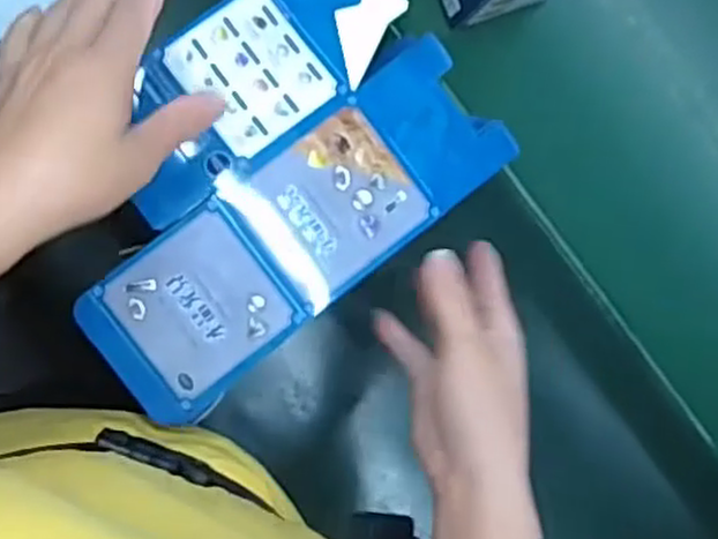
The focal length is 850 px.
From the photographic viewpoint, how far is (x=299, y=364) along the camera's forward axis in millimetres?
606

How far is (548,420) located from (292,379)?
0.658 feet

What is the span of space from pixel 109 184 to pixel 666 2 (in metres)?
0.535

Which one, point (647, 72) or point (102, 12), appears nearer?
point (102, 12)

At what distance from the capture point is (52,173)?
34.1 cm

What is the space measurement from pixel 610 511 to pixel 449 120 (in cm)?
36.2

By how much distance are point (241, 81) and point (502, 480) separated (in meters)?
0.239

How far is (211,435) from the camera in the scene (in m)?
0.463

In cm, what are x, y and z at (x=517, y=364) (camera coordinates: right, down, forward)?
(7.8, 4.7, 42.5)

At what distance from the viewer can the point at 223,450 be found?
453 mm

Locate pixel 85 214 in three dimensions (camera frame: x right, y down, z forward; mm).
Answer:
(-116, -23, 353)

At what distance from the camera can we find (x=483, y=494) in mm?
403

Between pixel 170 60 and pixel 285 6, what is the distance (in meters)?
0.068

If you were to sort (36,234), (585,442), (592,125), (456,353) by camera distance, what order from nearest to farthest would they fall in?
1. (36,234)
2. (456,353)
3. (585,442)
4. (592,125)

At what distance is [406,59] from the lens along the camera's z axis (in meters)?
0.455

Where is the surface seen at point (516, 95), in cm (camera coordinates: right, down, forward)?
(14.7, -16.3, 79.8)

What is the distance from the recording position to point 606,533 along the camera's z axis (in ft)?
2.165

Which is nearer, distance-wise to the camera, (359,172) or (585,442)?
(359,172)

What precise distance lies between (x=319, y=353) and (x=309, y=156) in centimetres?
21.1

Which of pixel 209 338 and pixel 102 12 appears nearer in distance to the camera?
pixel 102 12

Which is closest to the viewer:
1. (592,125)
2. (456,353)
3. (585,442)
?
(456,353)

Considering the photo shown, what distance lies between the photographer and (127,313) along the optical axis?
424 mm

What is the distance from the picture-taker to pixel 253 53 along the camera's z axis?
44.1 cm
